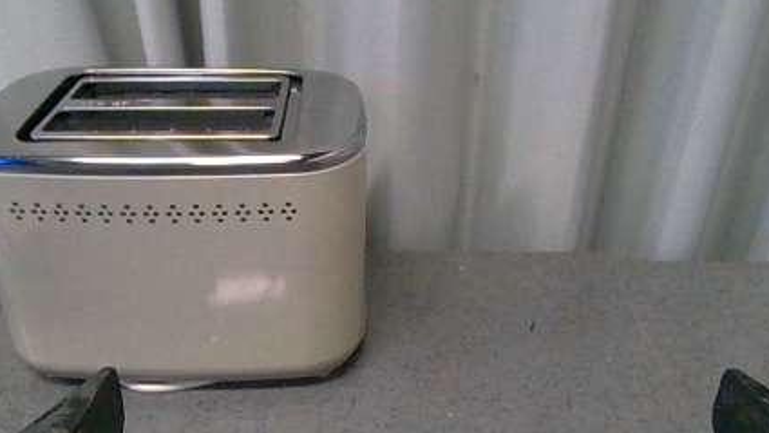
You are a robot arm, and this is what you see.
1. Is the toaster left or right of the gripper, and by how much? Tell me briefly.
Probably 112 millimetres to the left.
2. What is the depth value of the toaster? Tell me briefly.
Roughly 423 millimetres.
